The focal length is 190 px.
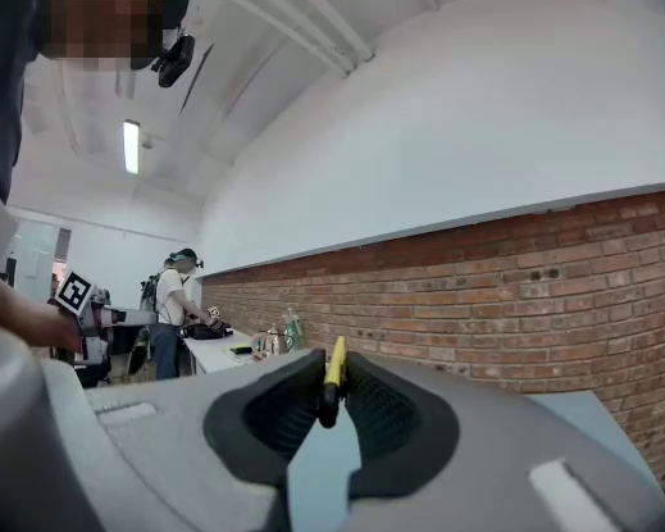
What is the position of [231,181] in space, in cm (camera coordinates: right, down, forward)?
(-137.4, -114.0, 233.1)

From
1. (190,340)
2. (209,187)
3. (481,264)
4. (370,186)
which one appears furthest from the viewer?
(209,187)

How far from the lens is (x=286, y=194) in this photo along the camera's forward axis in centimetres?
133.3

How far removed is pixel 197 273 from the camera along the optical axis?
2.963 m

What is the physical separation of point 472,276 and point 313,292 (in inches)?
34.77

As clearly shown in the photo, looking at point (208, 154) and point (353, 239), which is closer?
point (353, 239)

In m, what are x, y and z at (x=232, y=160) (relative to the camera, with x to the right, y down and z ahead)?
(-1.434, -1.497, 2.393)

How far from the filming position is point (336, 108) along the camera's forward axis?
3.586ft

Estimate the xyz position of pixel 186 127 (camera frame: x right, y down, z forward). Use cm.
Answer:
(-178.5, -167.3, 172.0)

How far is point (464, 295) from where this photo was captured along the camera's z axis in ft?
2.202

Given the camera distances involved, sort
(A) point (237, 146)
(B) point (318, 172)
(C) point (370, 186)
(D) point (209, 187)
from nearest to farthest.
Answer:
1. (C) point (370, 186)
2. (B) point (318, 172)
3. (A) point (237, 146)
4. (D) point (209, 187)

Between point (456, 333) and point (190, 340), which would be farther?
point (190, 340)

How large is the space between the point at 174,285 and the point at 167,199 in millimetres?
2754

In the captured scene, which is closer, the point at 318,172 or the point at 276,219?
the point at 318,172

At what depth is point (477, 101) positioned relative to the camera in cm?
53.1

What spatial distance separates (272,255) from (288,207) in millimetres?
364

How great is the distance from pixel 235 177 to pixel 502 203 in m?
2.705

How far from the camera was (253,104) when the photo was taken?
1572 mm

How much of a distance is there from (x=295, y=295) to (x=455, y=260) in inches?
39.88

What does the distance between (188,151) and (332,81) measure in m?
2.240

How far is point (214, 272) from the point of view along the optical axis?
2.288 metres

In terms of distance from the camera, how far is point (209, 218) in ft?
9.403

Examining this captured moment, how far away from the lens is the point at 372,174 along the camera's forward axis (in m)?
0.858
